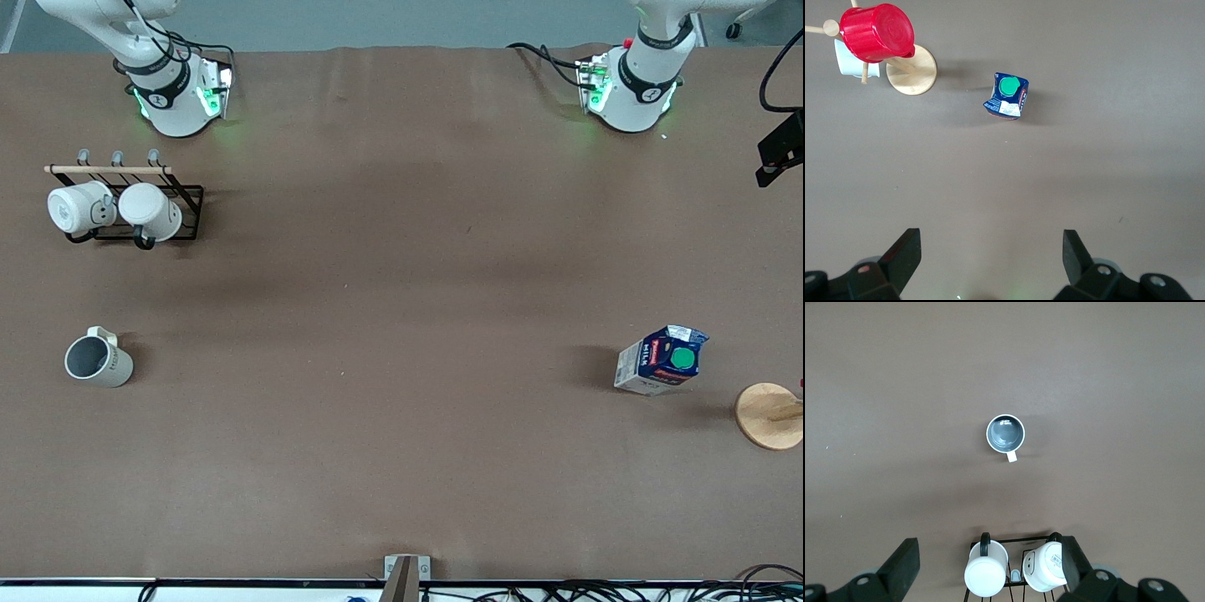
Prompt: What depth does the camera see the spot at pixel (912,472) at?
Response: Around 0.625m.

Prompt: If I'm looking through this camera, how far away is the spot at pixel (941,383)?
Response: That's 0.593m.

Prompt: Next, the distance between the spot at pixel (912,472) and the spot at pixel (941,383).
Response: The distance is about 0.240m.

Prompt: Guess how far the spot at pixel (849,311) is from the lens.
Response: The spot at pixel (849,311) sits about 0.570m away.

Prompt: is the spot at pixel (1011,524) further away than 1m from cam
Response: no

Prompt: Depth of the spot at pixel (846,369) from the viewer?
Response: Somewhere near 0.589m.

Prompt: How far does the camera sit from the spot at pixel (929,447)?
Response: Its depth is about 0.616m.

